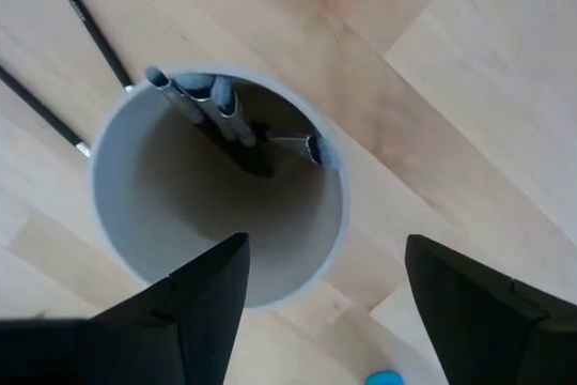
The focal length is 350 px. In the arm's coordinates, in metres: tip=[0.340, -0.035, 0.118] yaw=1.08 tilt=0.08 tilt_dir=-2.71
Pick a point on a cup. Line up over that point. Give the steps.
Cup: at (177, 198)
Going straight down, the gripper lands at: (331, 236)
Offset right in the image ~ -0.066 m
Offset up in the image ~ 0.001 m
Image right, in the arm's axes = (cos(yaw), sin(yaw)) = (cos(1.08), sin(1.08)) = (0.471, 0.882)
Image up, in the arm's axes = (-sin(yaw), cos(yaw)) = (-0.882, 0.471)
Move = offset right * image right + offset up * image up = -0.066 * (0.471, 0.882) + 0.001 * (-0.882, 0.471) = (-0.032, -0.058) m
Target = tip + move = (0.340, -0.035) + (-0.032, -0.058) = (0.308, -0.093) m
Distance to move = sqrt((-0.032)**2 + (-0.058)**2) = 0.066 m
Lined up already (within 0.02 m)? 0.066 >= 0.02, so no
